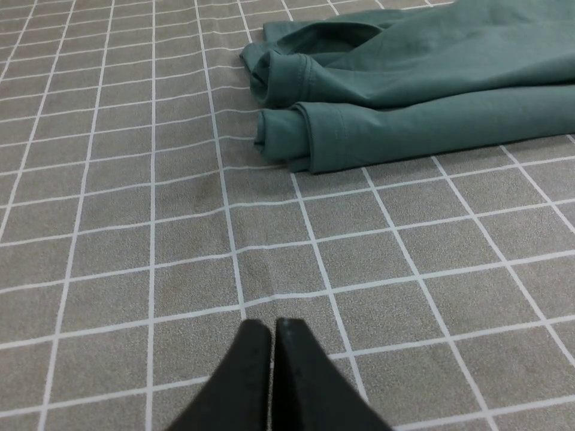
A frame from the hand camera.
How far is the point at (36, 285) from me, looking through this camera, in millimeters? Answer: 299 mm
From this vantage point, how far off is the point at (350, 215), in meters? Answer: 0.330 m
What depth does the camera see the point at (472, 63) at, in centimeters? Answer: 40.0 cm
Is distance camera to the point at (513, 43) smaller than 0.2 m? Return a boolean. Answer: false
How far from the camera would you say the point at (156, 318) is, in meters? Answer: 0.278 m
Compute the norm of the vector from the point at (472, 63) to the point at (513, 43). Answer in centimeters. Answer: 4.9 cm
